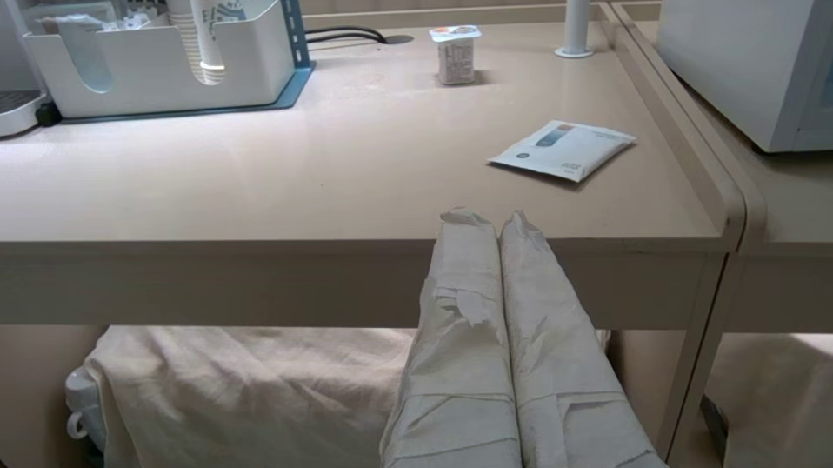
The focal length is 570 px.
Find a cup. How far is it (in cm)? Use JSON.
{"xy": [456, 54], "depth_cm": 71.5}
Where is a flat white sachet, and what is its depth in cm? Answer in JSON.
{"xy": [563, 150], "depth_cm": 54.7}
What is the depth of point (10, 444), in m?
0.73
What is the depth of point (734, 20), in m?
0.54
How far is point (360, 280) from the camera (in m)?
0.48
